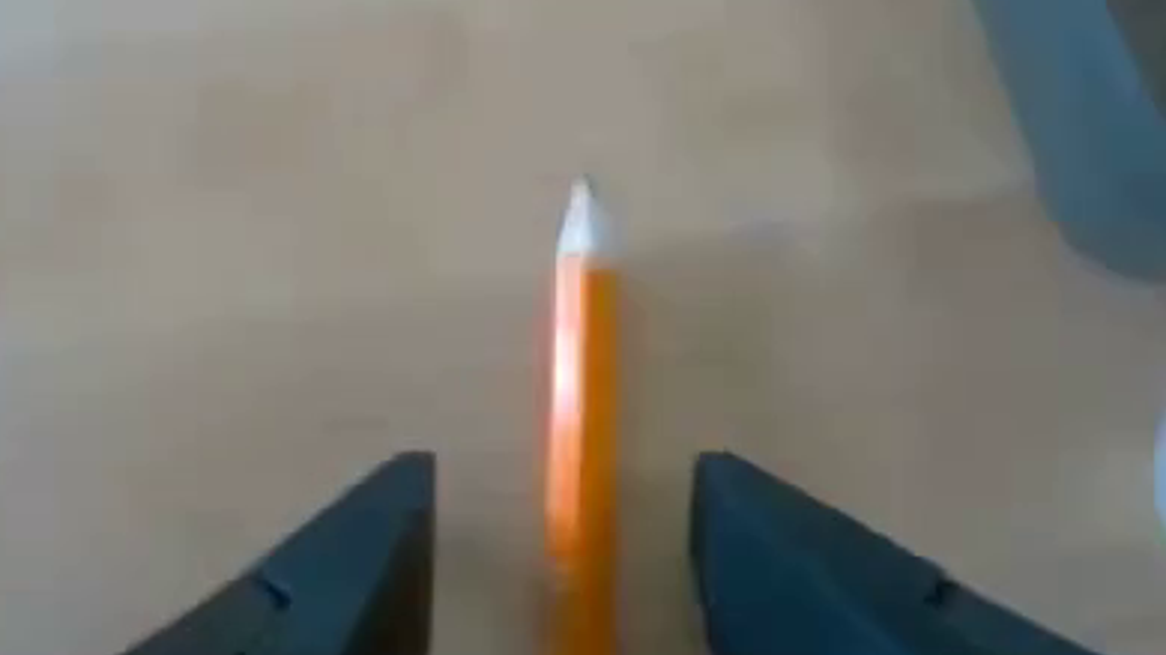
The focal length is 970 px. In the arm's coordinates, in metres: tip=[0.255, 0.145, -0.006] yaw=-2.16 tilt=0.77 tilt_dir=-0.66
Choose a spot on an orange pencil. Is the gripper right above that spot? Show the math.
Orange pencil: at (578, 438)
Where the gripper would land: (577, 512)
Error right in the picture: about 0.000 m
Error up in the picture: about 0.009 m
Picture right, in the arm's axes = (cos(yaw), sin(yaw)) = (cos(-2.16), sin(-2.16)) = (-0.556, -0.831)
Picture up, in the arm's axes = (-sin(yaw), cos(yaw)) = (0.831, -0.556)
Move = error right * picture right + error up * picture up = 0.000 * (-0.556, -0.831) + 0.009 * (0.831, -0.556) = (0.007, -0.005) m
New position = tip + move = (0.255, 0.145) + (0.007, -0.005) = (0.262, 0.140) m
Length of the move = sqrt(0.007^2 + (-0.005)^2) = 0.009 m
Lined up (within 0.02 m)? 0.009 < 0.02, so yes
